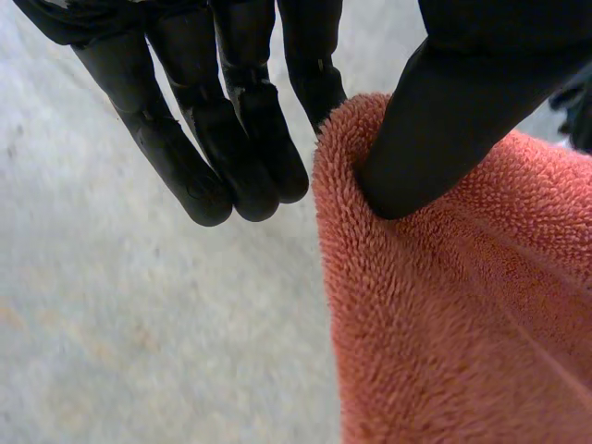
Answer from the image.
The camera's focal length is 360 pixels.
* **the surface at column 173, row 380 z-depth:** 58.4 cm
* **distance camera to the surface at column 106, row 131:** 63.6 cm
* **far object the surface at column 281, row 297 vs the surface at column 103, row 365:** The surface at column 281, row 297
* **the surface at column 91, row 126 depth value:** 63.2 cm
* **the surface at column 59, row 237 distance from viewpoint:** 58.2 cm
* **spatial distance the surface at column 91, row 126 to the surface at column 173, row 380:** 45.7 cm
* **camera range to the surface at column 78, row 186:** 60.5 cm
